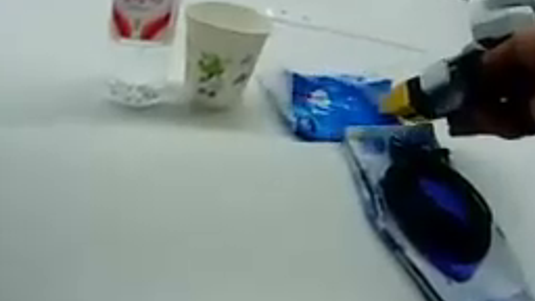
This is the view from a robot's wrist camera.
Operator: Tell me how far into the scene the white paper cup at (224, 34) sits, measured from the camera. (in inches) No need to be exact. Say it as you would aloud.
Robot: thirteen inches
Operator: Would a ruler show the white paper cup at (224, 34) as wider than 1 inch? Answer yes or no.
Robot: yes
